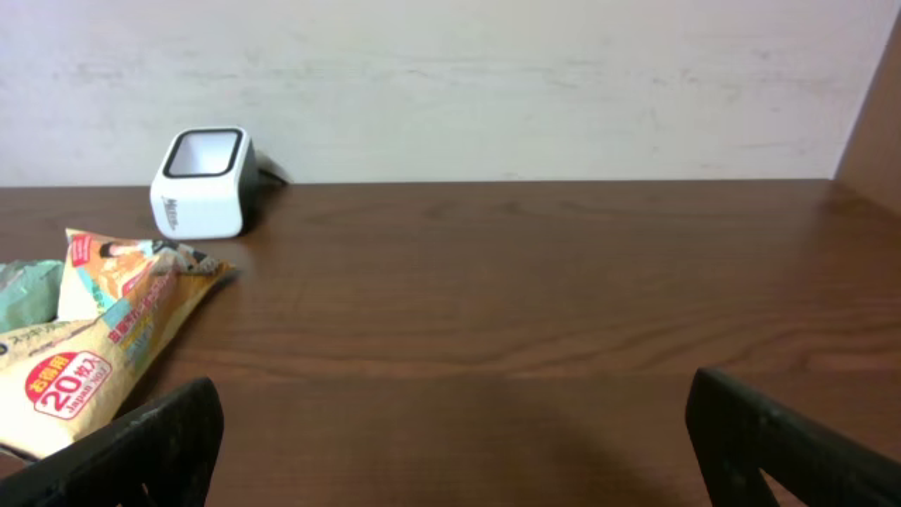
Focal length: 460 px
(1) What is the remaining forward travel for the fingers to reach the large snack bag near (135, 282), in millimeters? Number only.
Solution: 213
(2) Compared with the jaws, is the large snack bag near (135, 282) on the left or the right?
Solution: left
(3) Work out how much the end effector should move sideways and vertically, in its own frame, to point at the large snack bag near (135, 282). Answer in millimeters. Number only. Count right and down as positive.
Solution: [-224, 84]
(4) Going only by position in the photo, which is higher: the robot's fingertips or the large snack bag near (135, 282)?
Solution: the large snack bag near (135, 282)
